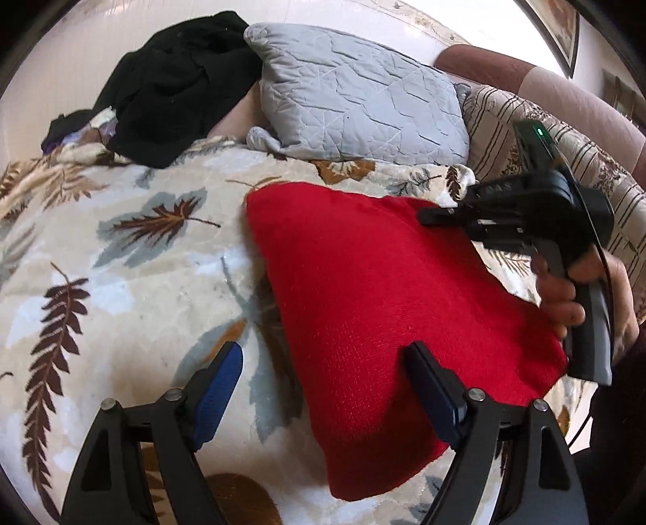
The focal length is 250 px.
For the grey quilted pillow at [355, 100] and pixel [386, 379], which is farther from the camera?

grey quilted pillow at [355, 100]

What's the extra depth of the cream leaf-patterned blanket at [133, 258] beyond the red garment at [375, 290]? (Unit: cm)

5.2

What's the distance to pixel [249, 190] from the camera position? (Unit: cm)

30.6

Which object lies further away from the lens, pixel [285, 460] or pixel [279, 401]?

pixel [279, 401]

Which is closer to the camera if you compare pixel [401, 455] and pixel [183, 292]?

pixel [401, 455]

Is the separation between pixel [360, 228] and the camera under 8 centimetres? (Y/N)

N

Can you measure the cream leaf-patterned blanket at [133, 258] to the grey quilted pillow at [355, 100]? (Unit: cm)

43.7

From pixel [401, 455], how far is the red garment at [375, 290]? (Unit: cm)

8.6

